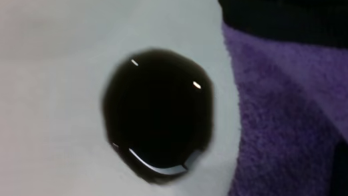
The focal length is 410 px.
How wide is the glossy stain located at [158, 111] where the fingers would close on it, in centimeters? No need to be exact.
About 4cm across.

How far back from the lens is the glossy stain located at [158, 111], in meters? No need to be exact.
Around 0.14m.

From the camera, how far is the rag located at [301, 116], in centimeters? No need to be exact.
Estimated at 10cm.

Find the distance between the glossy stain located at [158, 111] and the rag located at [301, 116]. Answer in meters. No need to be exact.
Best guess: 0.05m.

